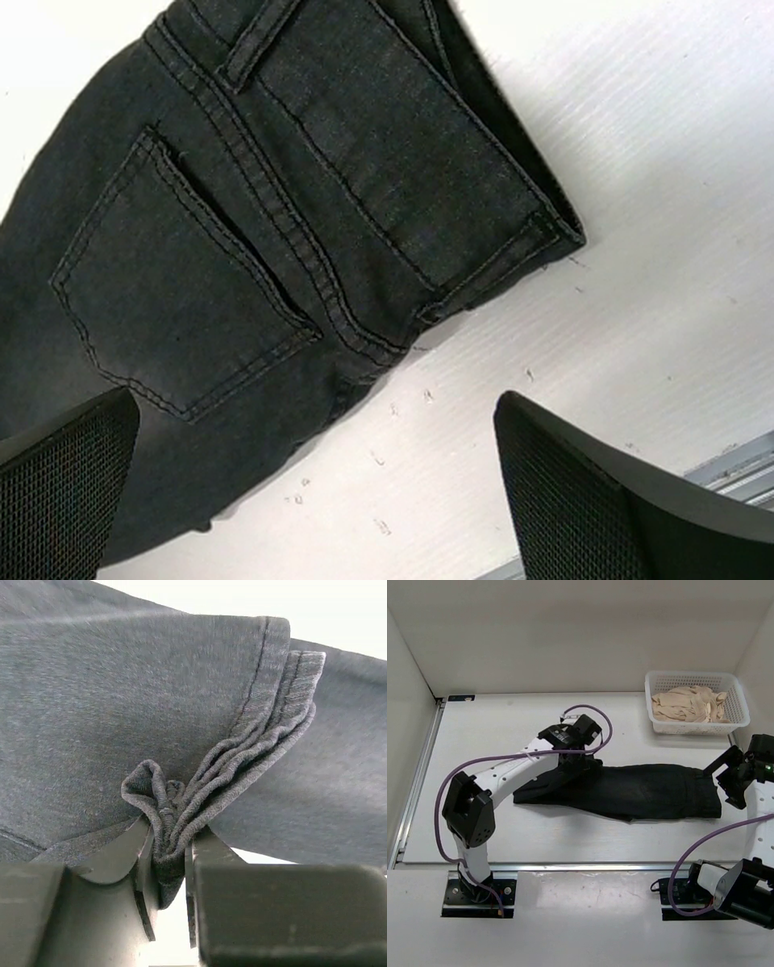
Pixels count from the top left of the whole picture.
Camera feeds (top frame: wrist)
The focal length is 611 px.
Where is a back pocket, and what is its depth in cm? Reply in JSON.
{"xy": [193, 284], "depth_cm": 28.4}
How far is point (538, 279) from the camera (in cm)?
27.1
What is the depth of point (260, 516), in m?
0.384
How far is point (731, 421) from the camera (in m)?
0.270
